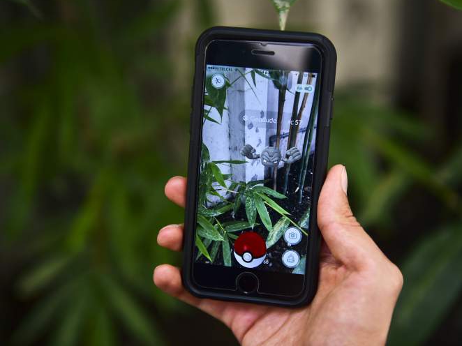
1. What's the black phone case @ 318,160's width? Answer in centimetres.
7.4 cm
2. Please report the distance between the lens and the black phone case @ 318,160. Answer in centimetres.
40.5 cm
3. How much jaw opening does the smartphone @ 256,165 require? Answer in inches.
2.9 in
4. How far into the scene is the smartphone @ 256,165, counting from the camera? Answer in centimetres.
40.9 cm
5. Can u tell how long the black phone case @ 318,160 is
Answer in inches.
5.8 in
